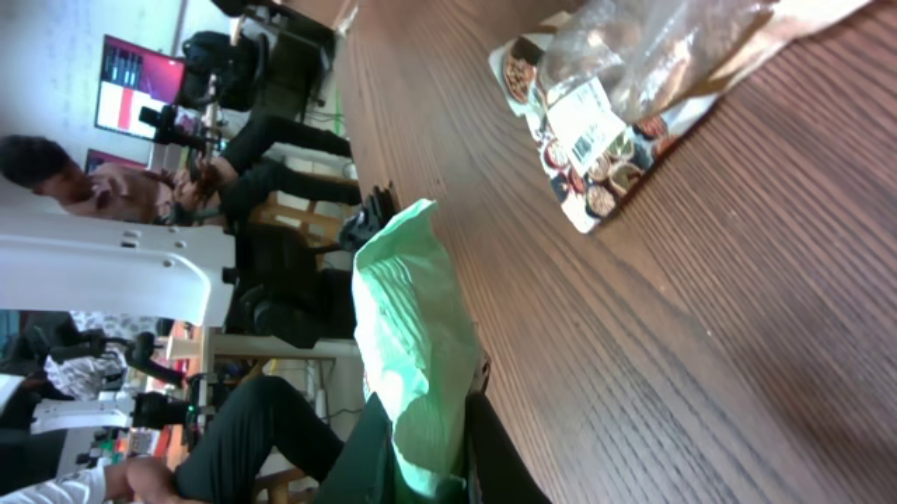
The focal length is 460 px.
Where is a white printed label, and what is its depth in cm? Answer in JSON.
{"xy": [586, 126], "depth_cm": 26.0}
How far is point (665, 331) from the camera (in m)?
0.23
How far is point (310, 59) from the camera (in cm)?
316.8
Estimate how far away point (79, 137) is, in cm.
327.5
